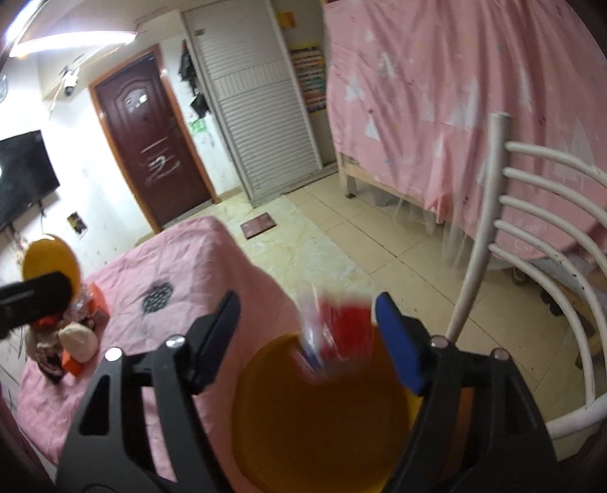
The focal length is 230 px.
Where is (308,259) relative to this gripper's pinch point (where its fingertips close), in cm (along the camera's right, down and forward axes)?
(0.3, 8.0, 123.4)

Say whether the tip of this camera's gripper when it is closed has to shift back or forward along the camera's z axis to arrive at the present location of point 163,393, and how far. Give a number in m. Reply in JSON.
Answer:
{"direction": "back", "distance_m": 0.083}

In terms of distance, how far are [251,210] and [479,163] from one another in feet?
6.071

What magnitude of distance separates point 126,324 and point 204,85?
74.90 inches

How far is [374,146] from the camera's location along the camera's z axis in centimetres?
121.0

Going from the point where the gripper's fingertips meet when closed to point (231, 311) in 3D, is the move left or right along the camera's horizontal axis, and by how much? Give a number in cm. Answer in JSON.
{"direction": "left", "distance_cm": 3.7}

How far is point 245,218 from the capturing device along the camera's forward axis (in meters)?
2.017

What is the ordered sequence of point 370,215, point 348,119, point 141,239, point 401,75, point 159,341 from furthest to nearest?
1. point 141,239
2. point 370,215
3. point 348,119
4. point 401,75
5. point 159,341

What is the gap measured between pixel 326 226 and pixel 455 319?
4.191ft

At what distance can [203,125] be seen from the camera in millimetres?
2048

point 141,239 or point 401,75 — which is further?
point 141,239

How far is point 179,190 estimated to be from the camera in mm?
2333

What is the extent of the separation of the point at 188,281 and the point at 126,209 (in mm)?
2689

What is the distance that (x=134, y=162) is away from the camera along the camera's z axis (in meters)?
1.943

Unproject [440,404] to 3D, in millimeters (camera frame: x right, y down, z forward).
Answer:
(37, 46, 44)

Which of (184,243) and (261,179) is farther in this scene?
(261,179)

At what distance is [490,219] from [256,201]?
2024mm

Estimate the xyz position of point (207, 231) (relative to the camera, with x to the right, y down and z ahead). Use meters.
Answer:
(-0.140, -0.011, 0.307)

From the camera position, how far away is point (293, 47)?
5.124ft

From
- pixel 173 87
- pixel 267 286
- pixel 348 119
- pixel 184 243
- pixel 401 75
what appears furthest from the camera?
pixel 173 87

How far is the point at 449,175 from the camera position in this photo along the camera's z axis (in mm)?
807

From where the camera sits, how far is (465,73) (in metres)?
0.566

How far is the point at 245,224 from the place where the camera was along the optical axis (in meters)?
1.901

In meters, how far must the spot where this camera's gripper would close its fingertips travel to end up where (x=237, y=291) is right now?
0.189

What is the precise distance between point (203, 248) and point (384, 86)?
3.916ft

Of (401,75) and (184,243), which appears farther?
(401,75)

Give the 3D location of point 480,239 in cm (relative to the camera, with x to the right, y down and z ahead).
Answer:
(23.6, 0.0, 25.6)
